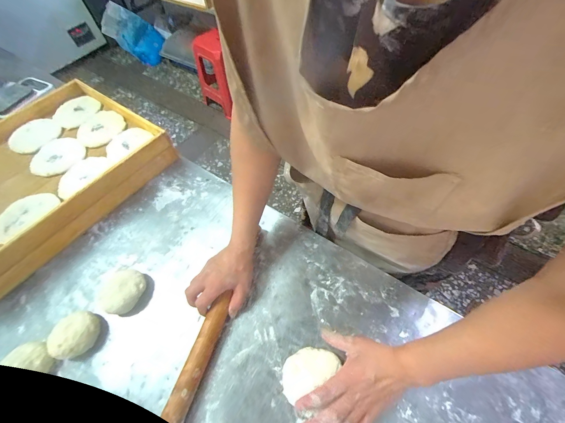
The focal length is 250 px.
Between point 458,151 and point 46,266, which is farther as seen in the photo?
point 46,266

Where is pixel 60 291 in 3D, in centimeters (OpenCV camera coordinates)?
(-42.4, 15.3, 47.6)

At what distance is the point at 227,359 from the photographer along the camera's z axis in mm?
406

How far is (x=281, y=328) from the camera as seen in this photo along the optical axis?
42.6 centimetres

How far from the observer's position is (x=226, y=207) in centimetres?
55.5

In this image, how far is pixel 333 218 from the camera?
447mm

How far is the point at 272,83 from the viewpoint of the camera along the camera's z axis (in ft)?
0.837

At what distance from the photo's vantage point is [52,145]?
0.590 metres

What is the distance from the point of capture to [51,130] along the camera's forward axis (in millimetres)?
615

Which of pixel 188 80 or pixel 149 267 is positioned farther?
pixel 188 80

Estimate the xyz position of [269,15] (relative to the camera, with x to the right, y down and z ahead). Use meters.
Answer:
(-0.011, -0.164, 0.208)

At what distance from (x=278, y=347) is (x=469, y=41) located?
434mm

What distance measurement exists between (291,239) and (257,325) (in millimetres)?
170

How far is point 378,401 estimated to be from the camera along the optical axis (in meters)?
0.330

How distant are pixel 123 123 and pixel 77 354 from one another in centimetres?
54.9

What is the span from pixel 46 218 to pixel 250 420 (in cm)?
49.0

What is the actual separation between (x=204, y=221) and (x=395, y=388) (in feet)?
1.428

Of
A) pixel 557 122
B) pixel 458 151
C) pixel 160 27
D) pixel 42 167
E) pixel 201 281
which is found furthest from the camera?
pixel 160 27

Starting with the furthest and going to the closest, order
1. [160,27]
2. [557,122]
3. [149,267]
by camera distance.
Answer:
[160,27] > [149,267] > [557,122]

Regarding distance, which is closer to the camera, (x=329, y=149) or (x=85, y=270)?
(x=329, y=149)

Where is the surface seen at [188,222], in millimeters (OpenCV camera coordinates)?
(-202, 23, 538)

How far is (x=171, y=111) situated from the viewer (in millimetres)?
1896

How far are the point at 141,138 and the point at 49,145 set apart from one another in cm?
20.8
